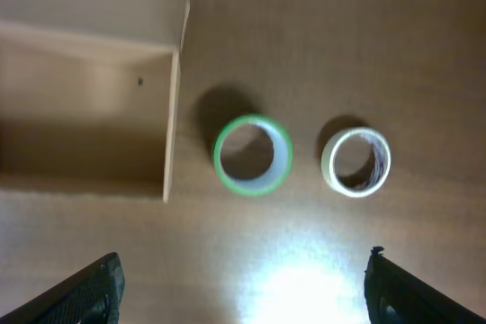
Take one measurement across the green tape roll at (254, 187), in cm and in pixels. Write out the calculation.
Physical span ~ 9.1 cm
Edges: (252, 114), (252, 195)
Span in pixels = 195 - 114 = 81 px
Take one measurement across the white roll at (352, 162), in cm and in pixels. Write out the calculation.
Physical span ~ 9.5 cm
Edges: (321, 162), (390, 162)
Span in pixels = 390 - 321 = 69 px
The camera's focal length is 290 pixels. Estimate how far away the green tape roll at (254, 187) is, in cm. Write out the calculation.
Depth = focal length * physical span / span in pixels = 290 * 9.1 / 81 = 32.6 cm
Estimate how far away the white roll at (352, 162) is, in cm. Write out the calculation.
Depth = focal length * physical span / span in pixels = 290 * 9.5 / 69 = 39.9 cm
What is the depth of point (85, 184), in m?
0.303
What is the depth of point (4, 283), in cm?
33.9
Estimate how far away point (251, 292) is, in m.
0.404
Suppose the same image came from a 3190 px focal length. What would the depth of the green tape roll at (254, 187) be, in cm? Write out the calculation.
Depth = focal length * physical span / span in pixels = 3190 * 9.1 / 81 = 358.4 cm
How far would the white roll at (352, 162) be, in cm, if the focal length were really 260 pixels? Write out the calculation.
Depth = focal length * physical span / span in pixels = 260 * 9.5 / 69 = 35.8 cm
